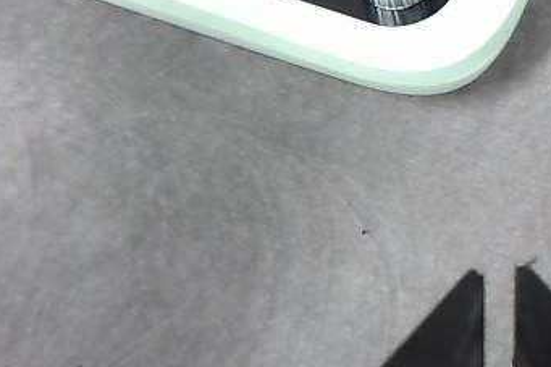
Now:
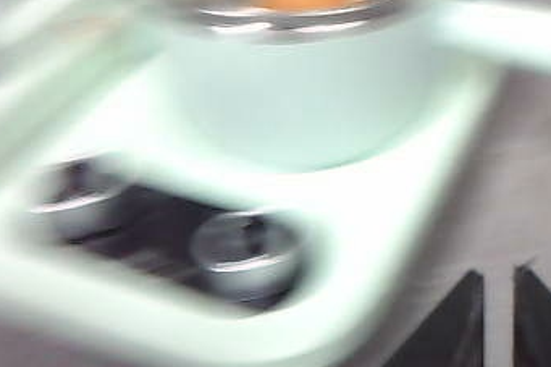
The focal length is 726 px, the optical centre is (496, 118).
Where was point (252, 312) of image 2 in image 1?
[394, 27]
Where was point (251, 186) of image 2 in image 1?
out of view
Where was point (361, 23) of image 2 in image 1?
out of view
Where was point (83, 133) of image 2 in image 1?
out of view
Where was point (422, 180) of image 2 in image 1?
out of view
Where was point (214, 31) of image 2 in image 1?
out of view
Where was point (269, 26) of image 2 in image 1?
out of view
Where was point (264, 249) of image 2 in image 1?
out of view
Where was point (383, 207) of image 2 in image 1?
out of view
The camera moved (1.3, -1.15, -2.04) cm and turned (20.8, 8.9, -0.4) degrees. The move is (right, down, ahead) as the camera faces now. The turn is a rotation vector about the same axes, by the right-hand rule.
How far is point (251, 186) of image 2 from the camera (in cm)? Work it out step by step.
Match in image 1: out of view, so can't triangulate
Depth ≈ 34.7 cm
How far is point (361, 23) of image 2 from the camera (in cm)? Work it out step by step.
Match in image 1: out of view, so can't triangulate
Depth ≈ 31.3 cm
